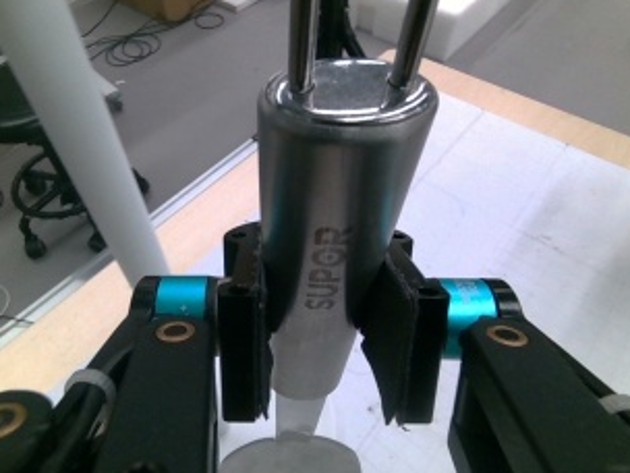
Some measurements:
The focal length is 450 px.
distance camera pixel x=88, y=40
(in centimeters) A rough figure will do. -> About 194 cm from the camera.
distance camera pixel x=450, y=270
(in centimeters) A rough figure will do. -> About 52 cm from the camera.
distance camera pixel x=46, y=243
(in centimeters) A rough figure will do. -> About 128 cm from the camera.
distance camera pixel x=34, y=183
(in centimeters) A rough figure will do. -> About 129 cm from the camera.
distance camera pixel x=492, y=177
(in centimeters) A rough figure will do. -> About 62 cm from the camera.
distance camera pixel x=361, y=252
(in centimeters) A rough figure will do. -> About 8 cm from the camera.
